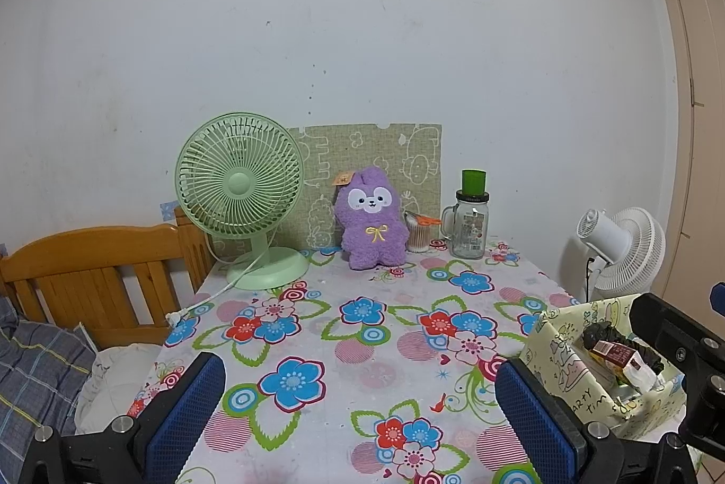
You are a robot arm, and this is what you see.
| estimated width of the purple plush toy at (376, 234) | 12cm |
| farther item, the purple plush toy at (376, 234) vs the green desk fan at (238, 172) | the purple plush toy |
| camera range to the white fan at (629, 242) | 67cm |
